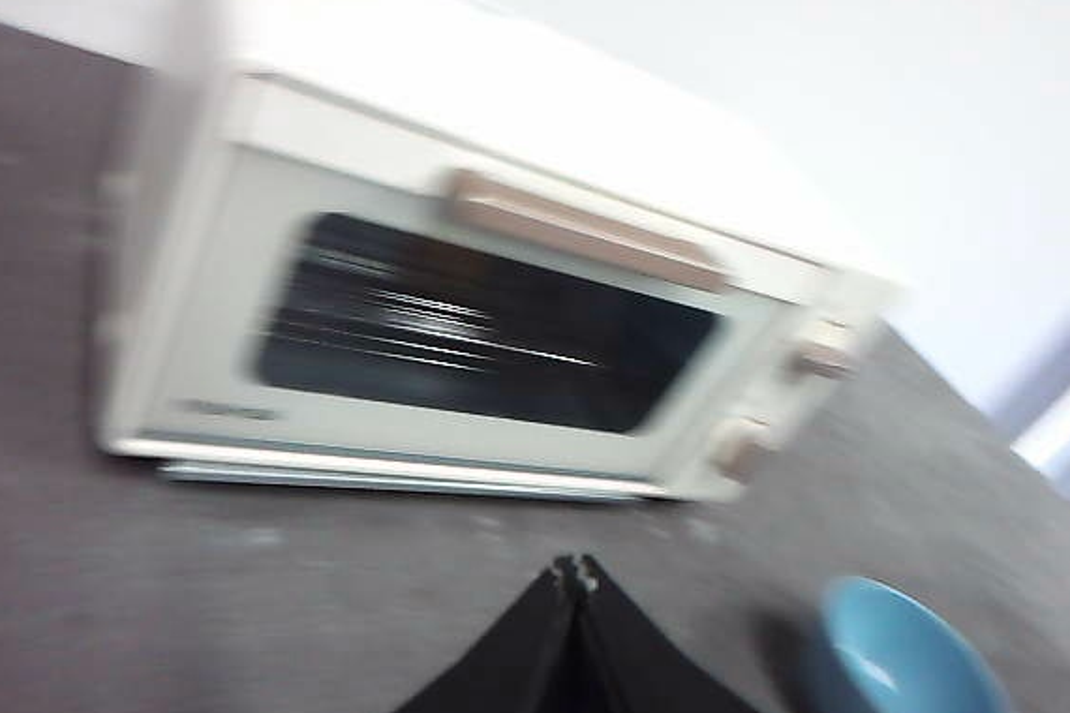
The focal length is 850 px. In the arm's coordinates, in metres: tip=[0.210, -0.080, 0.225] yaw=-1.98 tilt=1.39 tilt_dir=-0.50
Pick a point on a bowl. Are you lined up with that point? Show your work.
Bowl: pixel (890, 678)
Spot straight below the gripper: below the picture
Offset right in the picture ≈ 0.309 m
Offset up in the picture ≈ 0.259 m
Picture right, in the arm's axes = (cos(yaw), sin(yaw)) = (cos(-1.98), sin(-1.98)) = (-0.398, -0.917)
Picture up, in the arm's axes = (-sin(yaw), cos(yaw)) = (0.917, -0.398)
Move = offset right · picture right + offset up · picture up = 0.309 · (-0.398, -0.917) + 0.259 · (0.917, -0.398) = (0.115, -0.386) m
New position = tip + move = (0.210, -0.080) + (0.115, -0.386) = (0.325, -0.466) m
Distance to move = √(0.115² + (-0.386)²) = 0.403 m
Lined up (within 0.02 m)? 0.403 ≥ 0.02, so no
